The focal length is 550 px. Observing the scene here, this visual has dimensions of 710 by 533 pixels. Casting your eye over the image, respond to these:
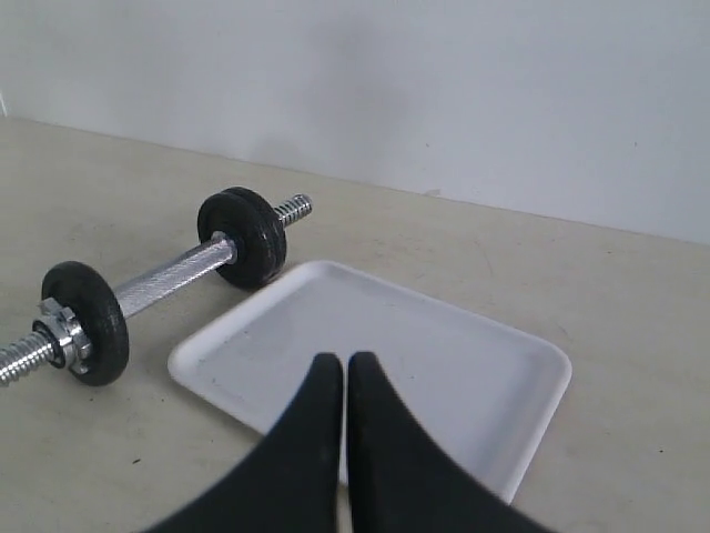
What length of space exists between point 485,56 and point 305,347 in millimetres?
375

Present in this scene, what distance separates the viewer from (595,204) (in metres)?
0.619

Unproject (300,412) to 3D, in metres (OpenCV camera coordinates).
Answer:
(-0.009, 0.027, 0.089)

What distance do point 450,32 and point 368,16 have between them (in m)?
0.100

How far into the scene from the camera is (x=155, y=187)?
734 mm

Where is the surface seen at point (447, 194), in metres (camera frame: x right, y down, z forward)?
(0.120, -0.064, 0.698)

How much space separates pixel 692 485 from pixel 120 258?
0.520m

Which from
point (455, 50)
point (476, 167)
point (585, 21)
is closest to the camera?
point (585, 21)

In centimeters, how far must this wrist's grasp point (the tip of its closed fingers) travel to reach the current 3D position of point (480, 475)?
25.1

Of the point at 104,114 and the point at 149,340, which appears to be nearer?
the point at 149,340

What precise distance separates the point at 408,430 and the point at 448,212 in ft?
1.950

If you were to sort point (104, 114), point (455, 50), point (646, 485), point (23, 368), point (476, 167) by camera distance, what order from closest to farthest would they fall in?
point (646, 485) → point (23, 368) → point (455, 50) → point (476, 167) → point (104, 114)

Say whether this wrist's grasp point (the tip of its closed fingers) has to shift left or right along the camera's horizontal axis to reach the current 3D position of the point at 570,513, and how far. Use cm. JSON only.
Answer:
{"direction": "right", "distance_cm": 12.3}

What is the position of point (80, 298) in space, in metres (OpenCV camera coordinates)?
(-0.186, 0.036, 0.375)

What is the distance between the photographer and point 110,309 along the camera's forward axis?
14.62 inches

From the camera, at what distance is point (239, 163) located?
2.672 ft

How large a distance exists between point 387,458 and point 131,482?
0.312 meters

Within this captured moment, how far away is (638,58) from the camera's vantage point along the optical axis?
1.750 ft

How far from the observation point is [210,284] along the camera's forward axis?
20.62 inches

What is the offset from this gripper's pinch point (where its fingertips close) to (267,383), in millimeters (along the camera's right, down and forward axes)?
(-63, 70, 283)

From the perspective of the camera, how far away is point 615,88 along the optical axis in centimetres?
55.5

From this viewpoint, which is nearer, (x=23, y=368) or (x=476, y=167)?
(x=23, y=368)

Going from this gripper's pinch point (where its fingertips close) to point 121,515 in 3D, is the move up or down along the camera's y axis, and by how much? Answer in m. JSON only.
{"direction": "down", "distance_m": 0.121}

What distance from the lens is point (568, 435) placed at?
362 millimetres

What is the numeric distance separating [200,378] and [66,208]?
0.386 m

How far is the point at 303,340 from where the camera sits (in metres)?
0.447

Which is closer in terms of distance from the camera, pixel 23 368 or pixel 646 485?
pixel 646 485
